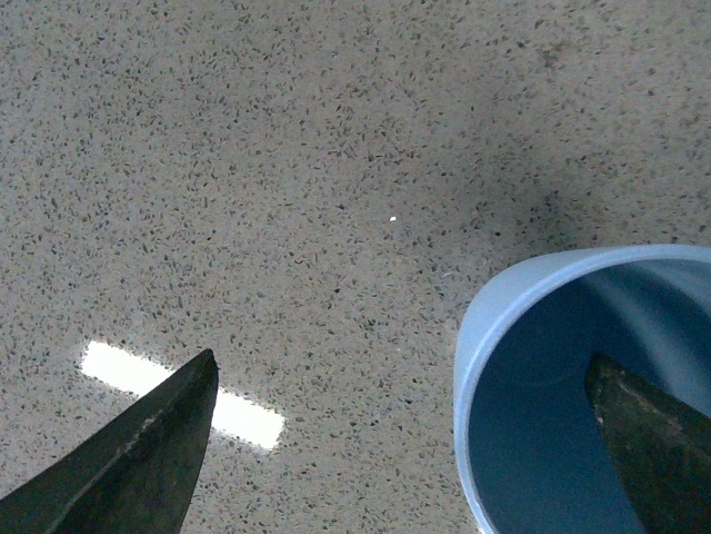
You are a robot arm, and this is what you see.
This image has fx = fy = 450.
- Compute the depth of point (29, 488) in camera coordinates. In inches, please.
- roughly 2.4 in
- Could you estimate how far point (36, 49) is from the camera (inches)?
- roughly 8.6 in
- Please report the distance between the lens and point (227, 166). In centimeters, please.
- roughly 20.6 cm
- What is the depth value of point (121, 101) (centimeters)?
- roughly 21.2 cm
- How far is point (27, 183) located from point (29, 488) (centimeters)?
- roughly 21.1 cm
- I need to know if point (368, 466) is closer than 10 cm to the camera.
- nope
